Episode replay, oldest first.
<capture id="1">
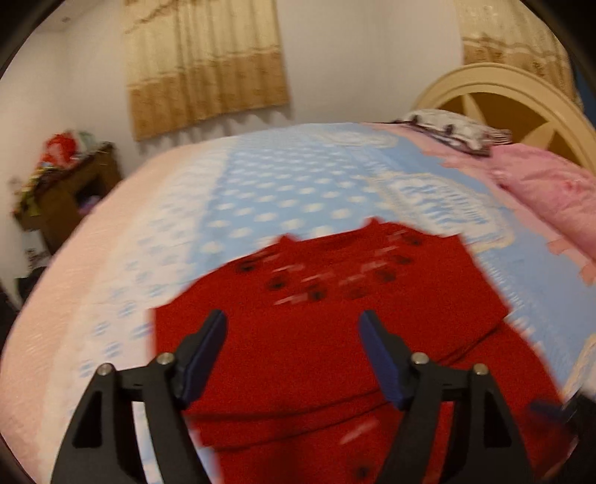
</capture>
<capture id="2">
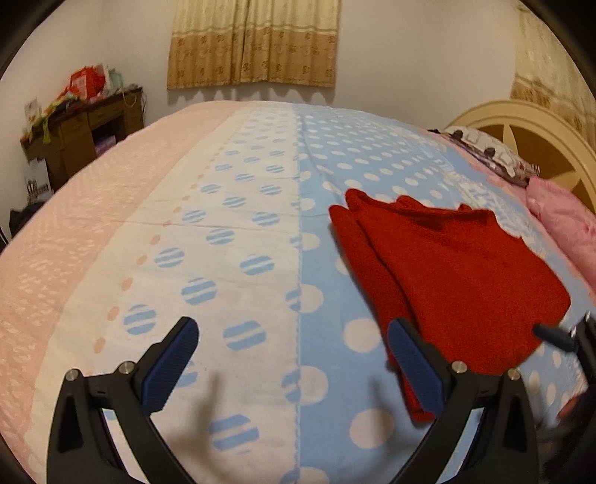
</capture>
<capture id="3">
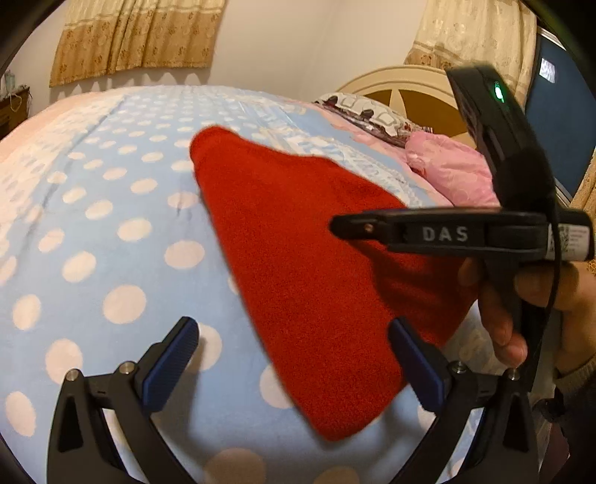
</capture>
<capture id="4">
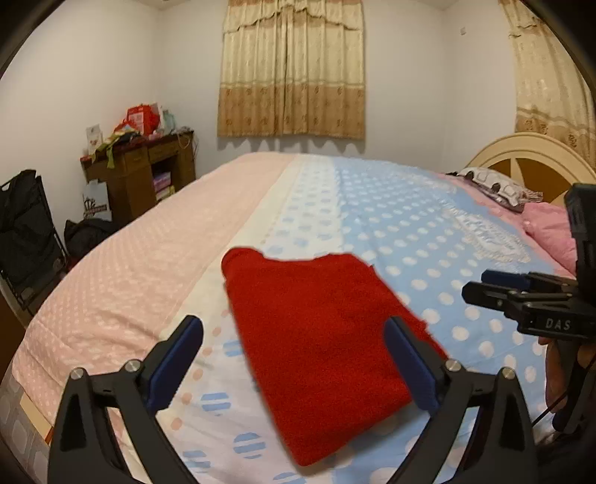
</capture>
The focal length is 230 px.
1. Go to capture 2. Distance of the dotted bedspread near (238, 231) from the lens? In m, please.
0.240 meters
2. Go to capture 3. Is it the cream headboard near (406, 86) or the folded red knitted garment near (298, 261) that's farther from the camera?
the cream headboard
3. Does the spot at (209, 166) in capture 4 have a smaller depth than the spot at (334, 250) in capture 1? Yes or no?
no
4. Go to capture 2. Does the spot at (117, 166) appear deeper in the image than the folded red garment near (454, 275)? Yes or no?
yes
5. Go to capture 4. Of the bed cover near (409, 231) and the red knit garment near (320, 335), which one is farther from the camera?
the bed cover
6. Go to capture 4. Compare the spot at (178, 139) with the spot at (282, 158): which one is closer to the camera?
the spot at (282, 158)
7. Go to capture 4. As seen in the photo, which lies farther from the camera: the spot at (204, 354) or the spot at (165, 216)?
the spot at (165, 216)
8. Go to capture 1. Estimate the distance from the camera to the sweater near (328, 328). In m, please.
0.229 meters
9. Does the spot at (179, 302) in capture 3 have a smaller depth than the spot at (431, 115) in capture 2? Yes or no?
yes
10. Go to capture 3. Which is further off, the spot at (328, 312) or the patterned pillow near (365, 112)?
the patterned pillow near (365, 112)
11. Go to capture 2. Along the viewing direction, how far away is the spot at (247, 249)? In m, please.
0.222 meters
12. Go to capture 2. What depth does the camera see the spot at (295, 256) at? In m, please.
0.221 meters
